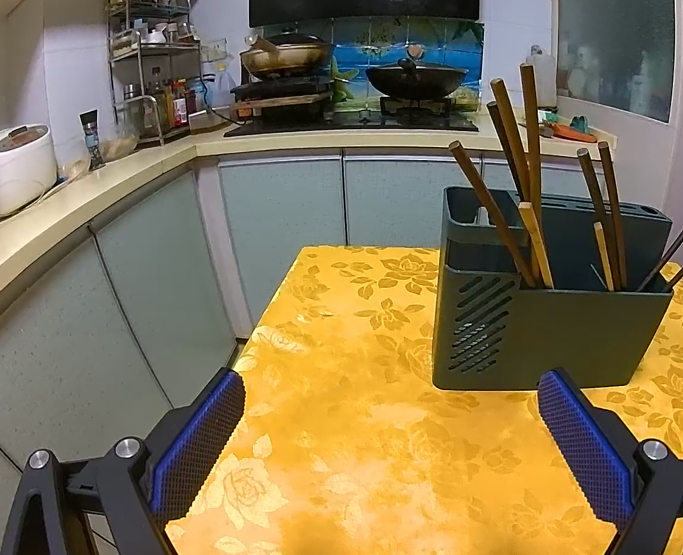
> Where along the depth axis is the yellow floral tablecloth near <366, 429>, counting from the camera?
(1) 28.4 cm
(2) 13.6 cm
(1) 28.4 cm
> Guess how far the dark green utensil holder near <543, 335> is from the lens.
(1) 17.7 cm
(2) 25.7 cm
(2) 25.7 cm
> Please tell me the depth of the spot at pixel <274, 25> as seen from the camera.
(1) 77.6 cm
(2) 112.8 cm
(2) 112.8 cm
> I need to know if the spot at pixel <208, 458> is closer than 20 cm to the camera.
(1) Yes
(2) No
(1) Yes
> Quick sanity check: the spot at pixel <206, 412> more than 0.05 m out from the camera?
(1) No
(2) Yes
(2) Yes
